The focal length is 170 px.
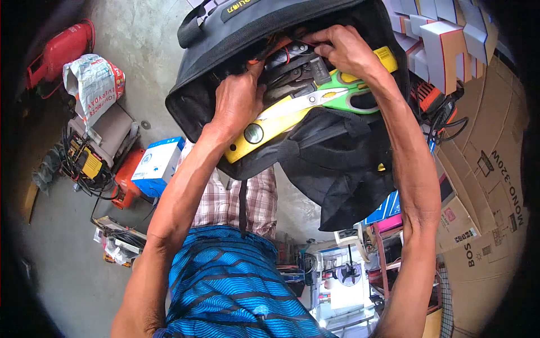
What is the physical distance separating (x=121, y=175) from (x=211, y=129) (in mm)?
1406

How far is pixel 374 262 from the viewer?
208.5 centimetres

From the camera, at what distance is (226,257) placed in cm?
26.9

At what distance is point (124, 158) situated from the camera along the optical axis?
3.482 feet

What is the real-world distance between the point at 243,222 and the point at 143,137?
1.267 meters

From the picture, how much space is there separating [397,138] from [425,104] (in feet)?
0.948

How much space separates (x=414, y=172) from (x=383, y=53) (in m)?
0.211

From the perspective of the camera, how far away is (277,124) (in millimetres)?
293

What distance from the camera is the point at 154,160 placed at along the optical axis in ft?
3.342

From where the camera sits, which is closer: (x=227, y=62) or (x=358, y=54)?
(x=358, y=54)

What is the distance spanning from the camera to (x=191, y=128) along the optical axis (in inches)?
10.92

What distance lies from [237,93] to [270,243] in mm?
387

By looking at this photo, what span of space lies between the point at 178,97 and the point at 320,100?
0.774 feet

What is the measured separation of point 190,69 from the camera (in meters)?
0.206

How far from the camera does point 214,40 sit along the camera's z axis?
18.3 centimetres

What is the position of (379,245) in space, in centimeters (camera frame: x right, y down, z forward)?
(101.1, 72.8, 126.1)

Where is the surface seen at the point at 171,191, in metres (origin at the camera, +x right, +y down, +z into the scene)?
(-0.160, 0.038, 0.242)

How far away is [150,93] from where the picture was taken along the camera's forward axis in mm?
850

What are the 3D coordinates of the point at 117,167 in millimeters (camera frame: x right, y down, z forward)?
(-1273, -5, 1012)
